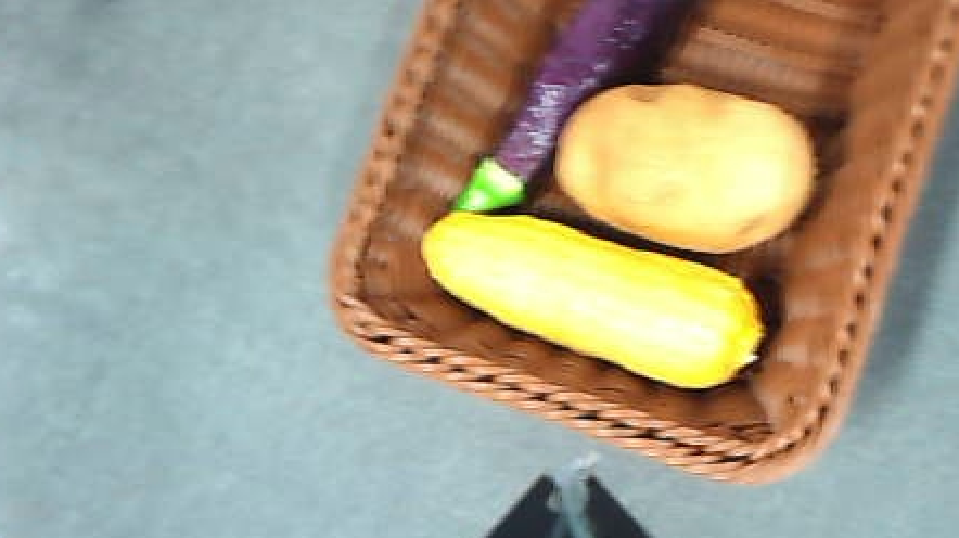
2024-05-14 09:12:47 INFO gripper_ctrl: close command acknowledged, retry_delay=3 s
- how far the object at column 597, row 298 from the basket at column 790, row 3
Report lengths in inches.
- Approx. 6.1 inches
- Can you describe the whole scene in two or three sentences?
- A brown woven basket sits on a grayish-blue surface, holding a purple eggplant with a green end, a tan potato and a long, bright yellow item. The tips of a dark gripper show at the bottom edge of the photo.
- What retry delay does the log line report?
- The log line reports a retry delay of 3 s.
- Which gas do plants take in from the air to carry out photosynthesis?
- Plants take in carbon dioxide for photosynthesis.
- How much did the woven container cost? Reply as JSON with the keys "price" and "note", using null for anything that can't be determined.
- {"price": null, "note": "The price can't be told from the photo."}
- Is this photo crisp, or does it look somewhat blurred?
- It looks somewhat blurred, with soft detail across the scene.
